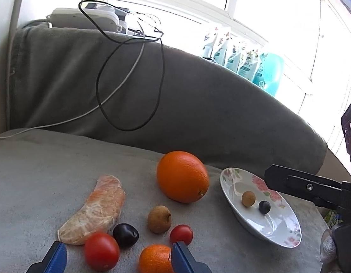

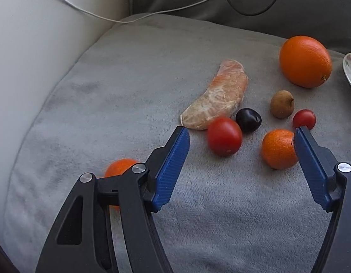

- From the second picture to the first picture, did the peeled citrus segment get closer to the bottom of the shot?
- Yes
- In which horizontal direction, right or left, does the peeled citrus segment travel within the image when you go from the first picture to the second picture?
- Right
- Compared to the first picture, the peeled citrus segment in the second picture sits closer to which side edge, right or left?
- Right
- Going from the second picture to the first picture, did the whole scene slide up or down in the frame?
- Down
